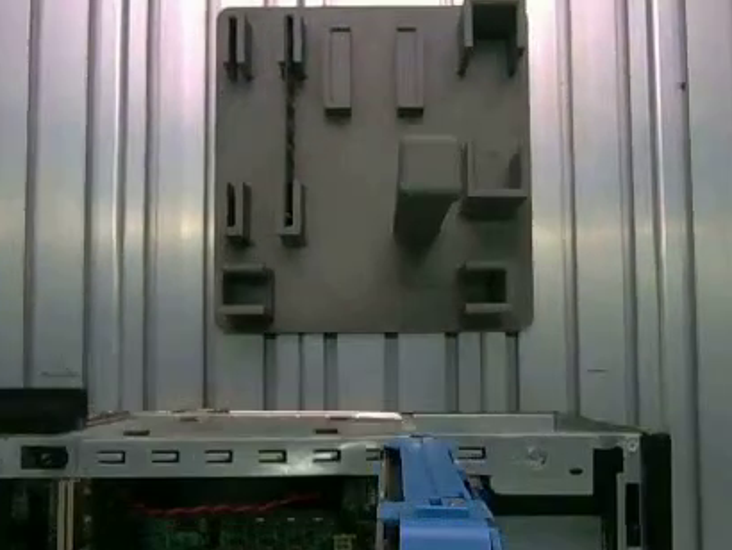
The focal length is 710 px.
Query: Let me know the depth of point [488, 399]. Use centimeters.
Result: 45.9
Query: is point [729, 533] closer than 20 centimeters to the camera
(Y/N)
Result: N
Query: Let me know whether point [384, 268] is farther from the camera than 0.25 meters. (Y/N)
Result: Y
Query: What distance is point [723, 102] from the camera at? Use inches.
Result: 19.1
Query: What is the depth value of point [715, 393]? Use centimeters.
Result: 45.6
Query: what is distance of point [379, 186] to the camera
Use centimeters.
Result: 47.2
